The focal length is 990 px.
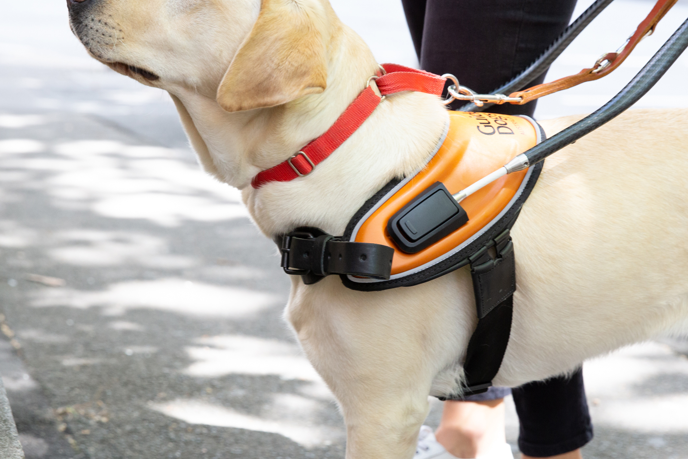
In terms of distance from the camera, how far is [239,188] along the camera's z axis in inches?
81.0

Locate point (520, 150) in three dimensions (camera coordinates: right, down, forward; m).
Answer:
(0.35, -0.16, 1.99)

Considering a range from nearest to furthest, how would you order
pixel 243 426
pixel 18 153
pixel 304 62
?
pixel 304 62, pixel 243 426, pixel 18 153

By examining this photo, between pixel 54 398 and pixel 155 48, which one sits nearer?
pixel 155 48

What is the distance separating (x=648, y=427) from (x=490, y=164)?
1664 mm

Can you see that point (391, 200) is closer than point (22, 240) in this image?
Yes

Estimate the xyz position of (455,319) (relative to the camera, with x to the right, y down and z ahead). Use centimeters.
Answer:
(22, 18, 196)

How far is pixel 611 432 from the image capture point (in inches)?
126

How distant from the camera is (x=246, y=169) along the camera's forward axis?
6.45 feet

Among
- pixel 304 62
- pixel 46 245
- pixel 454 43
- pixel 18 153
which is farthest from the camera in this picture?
pixel 18 153

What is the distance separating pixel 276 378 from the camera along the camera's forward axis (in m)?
3.40

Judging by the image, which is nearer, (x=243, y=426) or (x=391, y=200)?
(x=391, y=200)

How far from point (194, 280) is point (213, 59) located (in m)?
2.49

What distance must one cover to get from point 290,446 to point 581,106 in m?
6.52

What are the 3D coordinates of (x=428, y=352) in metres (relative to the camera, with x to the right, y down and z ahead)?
(0.17, 0.24, 1.94)

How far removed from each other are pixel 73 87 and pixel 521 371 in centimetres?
747

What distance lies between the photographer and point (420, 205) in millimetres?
1855

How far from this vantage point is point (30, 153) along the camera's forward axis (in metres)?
6.22

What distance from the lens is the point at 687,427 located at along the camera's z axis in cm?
325

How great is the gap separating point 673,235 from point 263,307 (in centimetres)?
234

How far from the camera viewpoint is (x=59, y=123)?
722cm

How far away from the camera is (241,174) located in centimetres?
199

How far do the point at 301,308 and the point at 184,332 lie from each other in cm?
187
